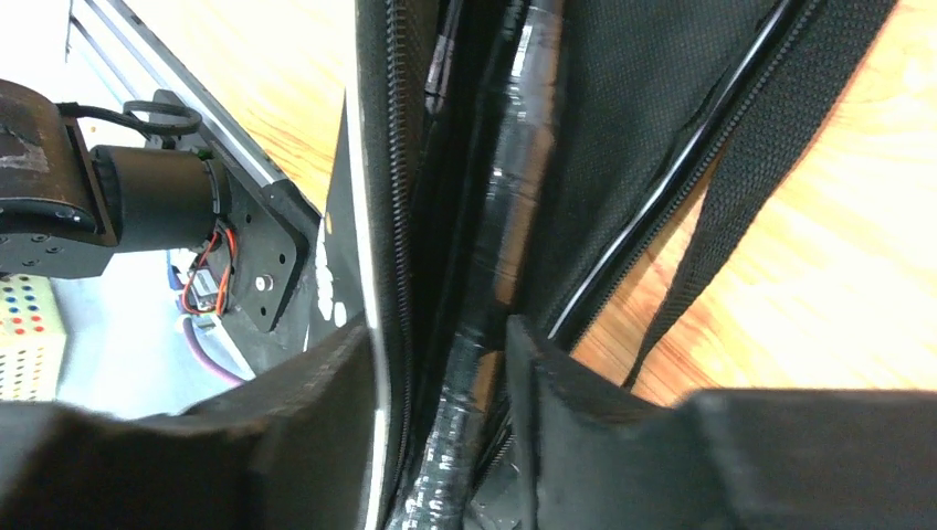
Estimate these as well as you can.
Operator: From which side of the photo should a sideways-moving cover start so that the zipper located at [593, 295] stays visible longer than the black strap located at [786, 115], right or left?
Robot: Right.
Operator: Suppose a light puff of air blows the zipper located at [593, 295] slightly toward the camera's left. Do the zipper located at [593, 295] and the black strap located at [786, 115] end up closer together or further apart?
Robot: Further apart.
